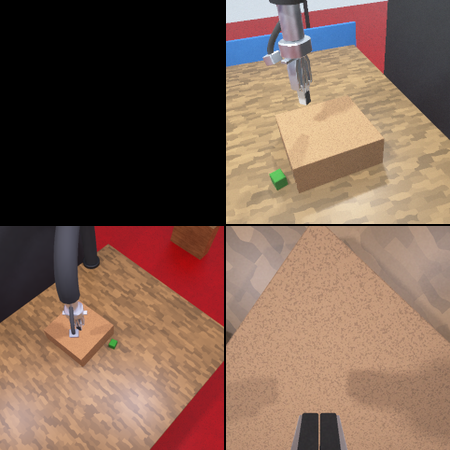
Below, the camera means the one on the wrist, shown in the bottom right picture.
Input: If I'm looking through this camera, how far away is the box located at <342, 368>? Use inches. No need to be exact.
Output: 6 in.
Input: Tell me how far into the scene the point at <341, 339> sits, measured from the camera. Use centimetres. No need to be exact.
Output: 16 cm.
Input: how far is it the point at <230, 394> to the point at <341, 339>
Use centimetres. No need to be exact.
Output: 10 cm.
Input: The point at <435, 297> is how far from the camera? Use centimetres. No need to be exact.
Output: 24 cm.
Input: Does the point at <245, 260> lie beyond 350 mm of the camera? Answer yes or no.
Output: No.
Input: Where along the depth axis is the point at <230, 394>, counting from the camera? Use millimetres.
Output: 166 mm.
